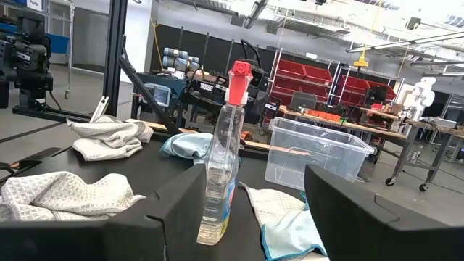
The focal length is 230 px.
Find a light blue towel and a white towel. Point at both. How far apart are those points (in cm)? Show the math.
Light blue towel: at (187, 145), depth ~ 63.4 cm
White towel: at (113, 138), depth ~ 60.3 cm
Difference across the image ~ 18.7 cm
Depth difference = 63.4 - 60.3 = 3.1 cm
Straight-line distance = sqrt(difference across the image**2 + depth difference**2) = sqrt(18.7**2 + 3.1**2) = 19.0 cm
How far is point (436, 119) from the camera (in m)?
3.249
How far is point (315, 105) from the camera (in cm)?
414.1
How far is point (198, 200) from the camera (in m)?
0.090
